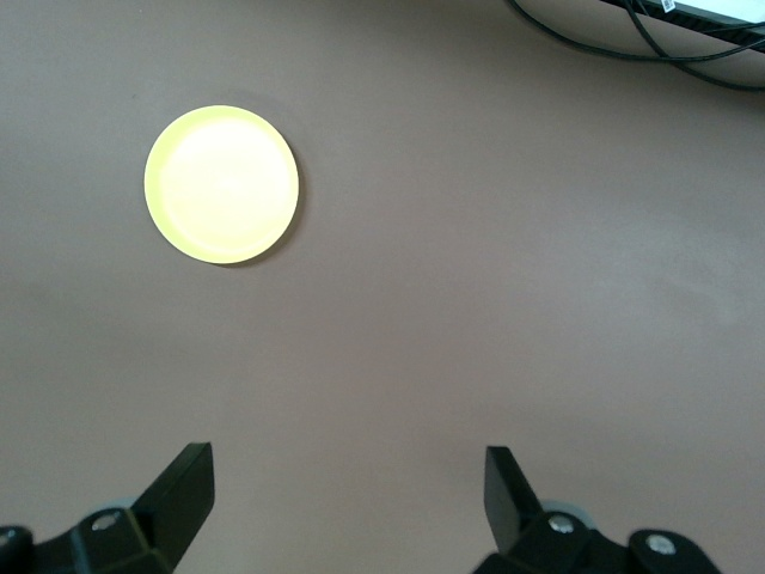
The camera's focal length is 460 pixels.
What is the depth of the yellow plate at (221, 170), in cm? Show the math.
True size ≈ 18.6 cm
Edges: (221, 105), (221, 262)
Size in the image = 262 - 105 = 157 px
Depth = focal length · true size / size in the image = 460 · 18.6 / 157 = 54.5 cm
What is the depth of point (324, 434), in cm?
58.0
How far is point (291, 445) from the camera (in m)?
0.582
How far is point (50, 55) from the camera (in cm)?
55.6
